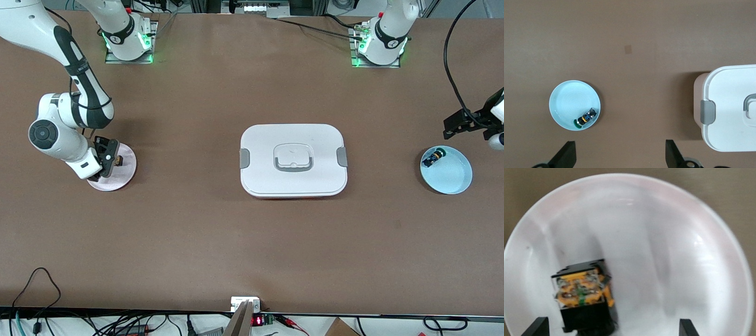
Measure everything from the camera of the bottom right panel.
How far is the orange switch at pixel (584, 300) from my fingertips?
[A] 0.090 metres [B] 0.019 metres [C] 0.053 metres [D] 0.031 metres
D
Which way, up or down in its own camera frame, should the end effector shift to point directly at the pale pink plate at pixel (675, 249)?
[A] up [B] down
A
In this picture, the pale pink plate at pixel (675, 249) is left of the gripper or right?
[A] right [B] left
A
